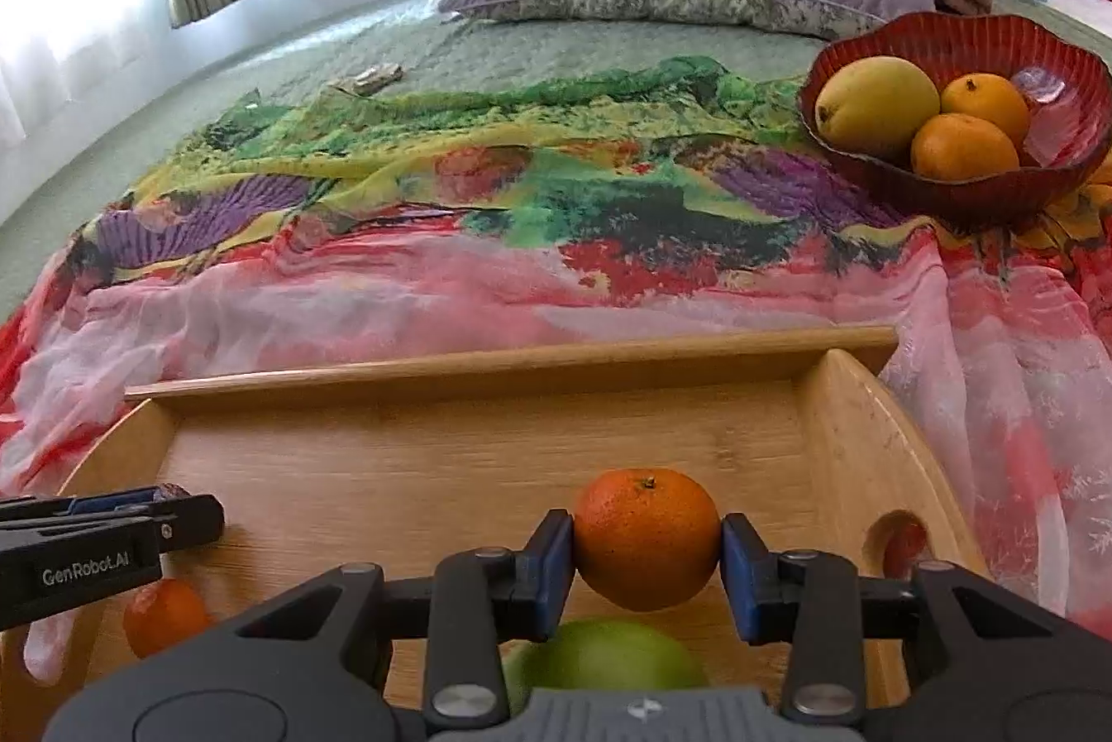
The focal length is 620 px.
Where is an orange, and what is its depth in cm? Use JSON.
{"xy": [643, 525], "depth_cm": 13.1}
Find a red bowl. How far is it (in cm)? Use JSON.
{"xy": [1066, 84], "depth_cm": 30.6}
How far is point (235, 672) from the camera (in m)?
0.053
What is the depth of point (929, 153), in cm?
31.5
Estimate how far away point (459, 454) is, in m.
0.226
